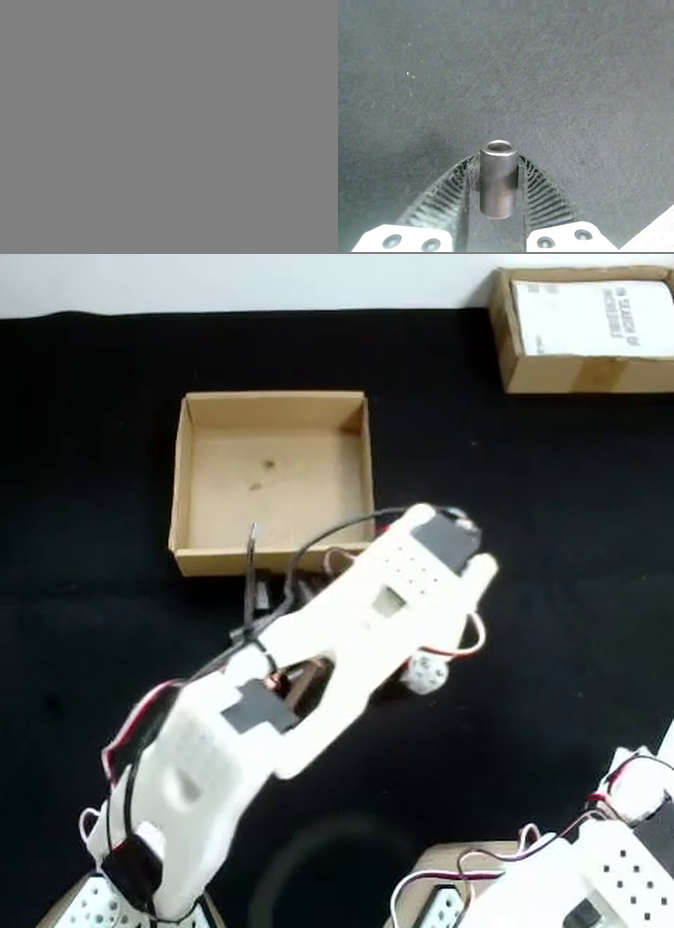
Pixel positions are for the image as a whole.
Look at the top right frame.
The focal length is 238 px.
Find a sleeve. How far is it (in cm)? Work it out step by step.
Position in the image: (498, 185)
Endpoints: (479, 178), (517, 180)
Apparent span = √((517 − 479)² + (180 − 178)²) = 38 px
True span ≈ 1.9 cm
Depth = focal length × true span ÷ apparent span = 238 × 1.9 ÷ 38 = 11.9 cm
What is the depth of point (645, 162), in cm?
20.7
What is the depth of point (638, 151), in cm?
20.6
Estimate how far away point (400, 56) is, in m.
0.17
